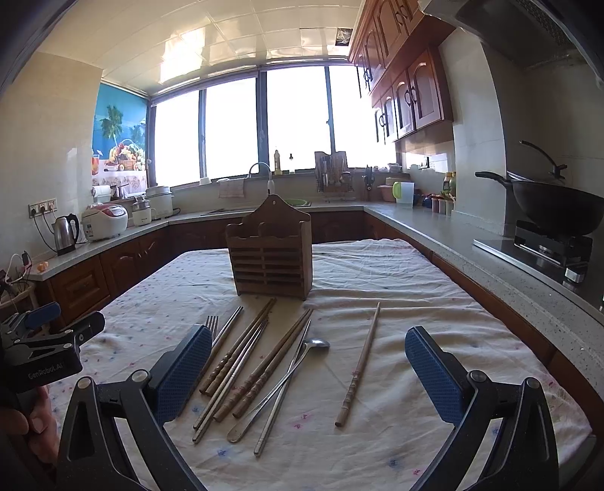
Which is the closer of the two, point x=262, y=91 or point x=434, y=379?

Point x=434, y=379.

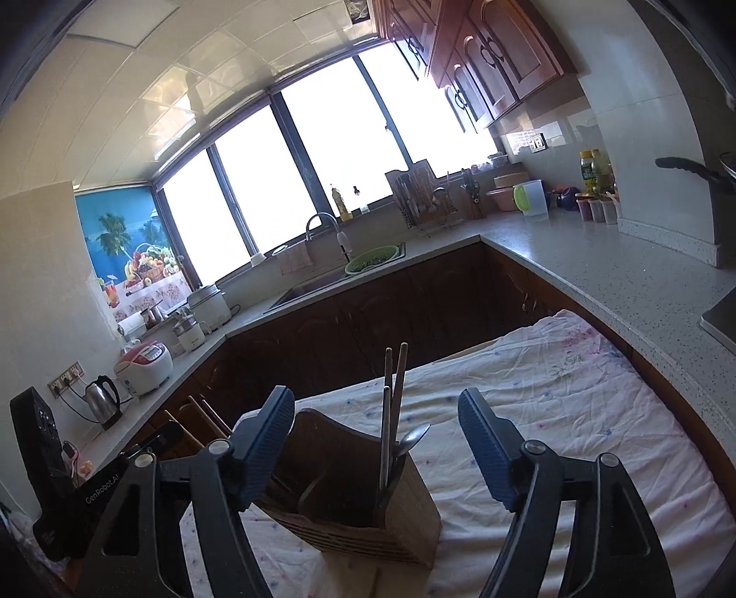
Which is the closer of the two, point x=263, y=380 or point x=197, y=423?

Point x=197, y=423.

